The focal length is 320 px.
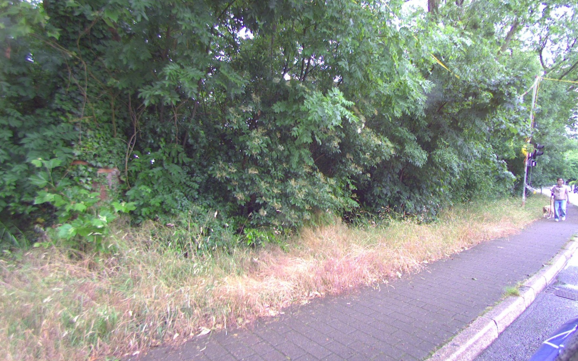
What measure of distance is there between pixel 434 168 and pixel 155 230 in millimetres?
7153

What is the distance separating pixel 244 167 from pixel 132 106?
1.78m

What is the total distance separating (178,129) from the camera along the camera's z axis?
452 centimetres

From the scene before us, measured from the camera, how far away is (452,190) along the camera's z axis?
34.0 feet

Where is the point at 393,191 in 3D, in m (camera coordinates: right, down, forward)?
(2.72, 0.27, 8.38)

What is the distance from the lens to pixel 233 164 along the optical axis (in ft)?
15.4

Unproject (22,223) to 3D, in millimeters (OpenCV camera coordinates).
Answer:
(-3197, 494, 3938)

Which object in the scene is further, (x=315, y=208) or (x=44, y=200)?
(x=315, y=208)

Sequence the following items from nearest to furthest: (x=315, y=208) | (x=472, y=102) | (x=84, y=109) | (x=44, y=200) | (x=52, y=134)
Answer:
(x=44, y=200)
(x=52, y=134)
(x=84, y=109)
(x=315, y=208)
(x=472, y=102)

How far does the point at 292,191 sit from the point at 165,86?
2200 millimetres

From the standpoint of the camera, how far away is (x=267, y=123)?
4.89 m

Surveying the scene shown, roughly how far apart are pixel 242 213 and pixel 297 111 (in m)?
2.81

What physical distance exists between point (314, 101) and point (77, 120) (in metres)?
2.81

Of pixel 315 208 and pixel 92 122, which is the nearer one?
pixel 92 122

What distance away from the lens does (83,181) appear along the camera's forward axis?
3893 millimetres

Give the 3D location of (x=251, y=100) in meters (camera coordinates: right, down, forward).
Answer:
(-0.52, -1.07, 4.50)

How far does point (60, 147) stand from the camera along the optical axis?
12.1ft

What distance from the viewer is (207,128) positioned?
15.5 feet

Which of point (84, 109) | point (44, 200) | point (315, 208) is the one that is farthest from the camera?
point (315, 208)

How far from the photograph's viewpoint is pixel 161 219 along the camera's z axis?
428 cm

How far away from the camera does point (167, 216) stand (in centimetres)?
441

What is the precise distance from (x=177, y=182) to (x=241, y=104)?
53.1 inches

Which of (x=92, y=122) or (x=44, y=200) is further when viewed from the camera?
(x=92, y=122)
